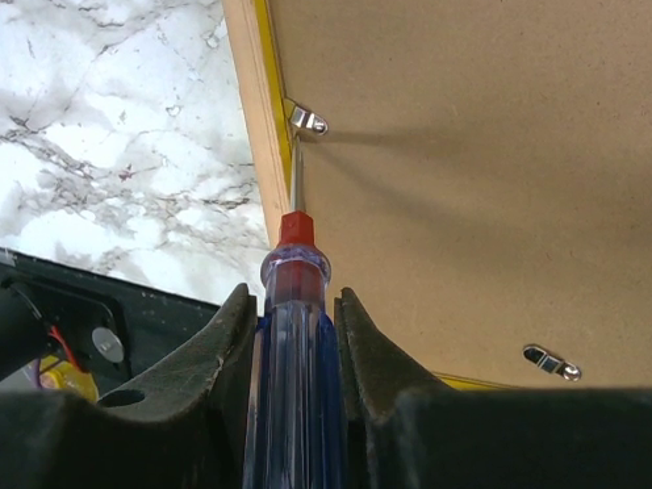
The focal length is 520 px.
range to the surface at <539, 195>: 18cm
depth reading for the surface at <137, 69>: 26cm
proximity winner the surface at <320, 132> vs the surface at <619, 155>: the surface at <619, 155>
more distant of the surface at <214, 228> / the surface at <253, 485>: the surface at <214, 228>
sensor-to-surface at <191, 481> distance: 7cm
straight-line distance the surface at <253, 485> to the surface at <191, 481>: 4cm
